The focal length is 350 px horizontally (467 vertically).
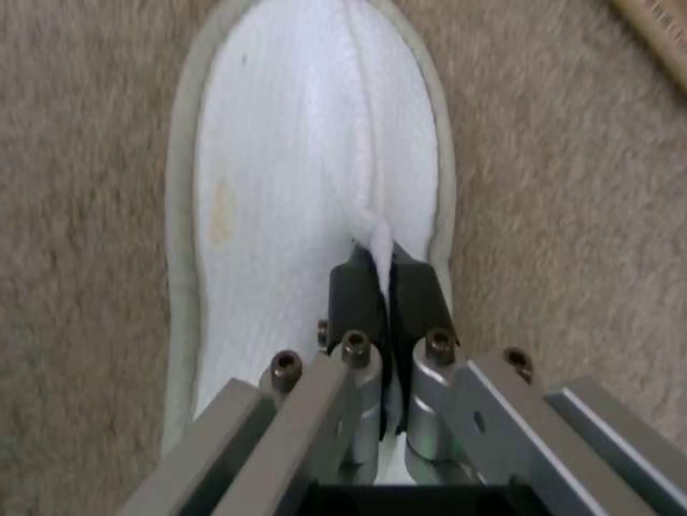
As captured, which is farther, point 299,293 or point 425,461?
point 299,293

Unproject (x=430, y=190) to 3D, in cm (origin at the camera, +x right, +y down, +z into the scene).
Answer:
(3.6, -2.2, 14.7)

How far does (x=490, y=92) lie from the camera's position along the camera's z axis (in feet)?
0.53

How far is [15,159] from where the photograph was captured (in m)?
0.14

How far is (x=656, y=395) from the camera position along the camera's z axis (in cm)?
15.6

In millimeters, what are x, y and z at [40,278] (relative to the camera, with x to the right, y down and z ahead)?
(-127, 6, 143)

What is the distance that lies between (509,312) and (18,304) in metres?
0.21

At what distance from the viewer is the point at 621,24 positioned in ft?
0.54

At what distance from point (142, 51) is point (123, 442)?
12.8cm

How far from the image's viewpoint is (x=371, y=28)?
5.60 inches

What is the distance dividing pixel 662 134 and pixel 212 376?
0.22 metres

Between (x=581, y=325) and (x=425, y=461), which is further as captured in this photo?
(x=581, y=325)

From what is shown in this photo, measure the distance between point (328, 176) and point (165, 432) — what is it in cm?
10.6

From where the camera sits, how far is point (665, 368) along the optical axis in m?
0.16

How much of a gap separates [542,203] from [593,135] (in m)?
0.04

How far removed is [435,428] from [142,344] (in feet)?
0.41

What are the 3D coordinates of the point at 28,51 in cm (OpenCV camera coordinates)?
(-13.3, -6.5, 14.4)

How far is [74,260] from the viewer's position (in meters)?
0.14

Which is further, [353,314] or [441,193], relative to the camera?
[441,193]

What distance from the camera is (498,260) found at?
15.8 centimetres

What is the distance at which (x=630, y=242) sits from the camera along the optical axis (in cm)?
15.9
